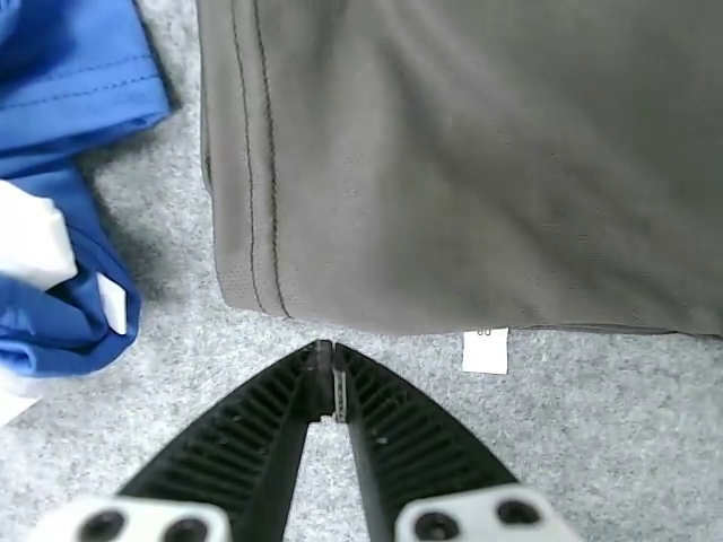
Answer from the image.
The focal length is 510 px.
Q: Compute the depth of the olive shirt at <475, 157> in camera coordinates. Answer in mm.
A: 161 mm
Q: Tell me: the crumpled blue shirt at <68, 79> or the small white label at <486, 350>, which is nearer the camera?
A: the crumpled blue shirt
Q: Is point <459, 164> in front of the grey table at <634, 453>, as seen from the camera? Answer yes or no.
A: yes
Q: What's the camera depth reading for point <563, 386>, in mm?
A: 187 mm
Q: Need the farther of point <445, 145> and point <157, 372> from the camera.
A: point <157, 372>
